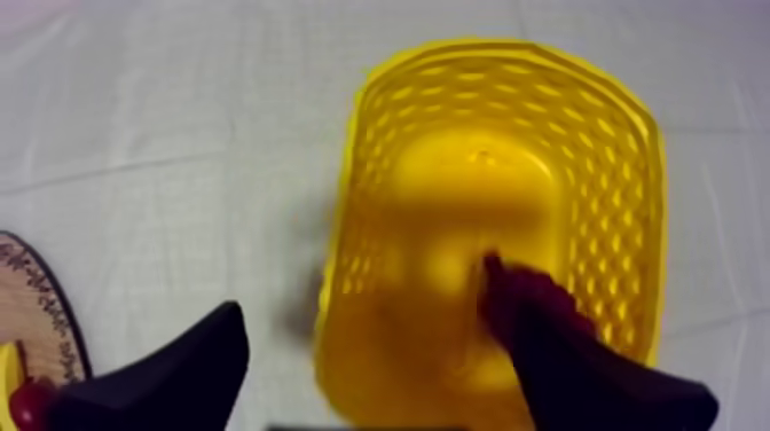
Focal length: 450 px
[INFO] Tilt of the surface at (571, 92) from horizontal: 87°
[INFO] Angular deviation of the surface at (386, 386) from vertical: 19°
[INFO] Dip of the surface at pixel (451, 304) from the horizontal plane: 2°
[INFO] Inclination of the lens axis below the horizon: 80°
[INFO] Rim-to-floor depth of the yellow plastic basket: 4.0 inches
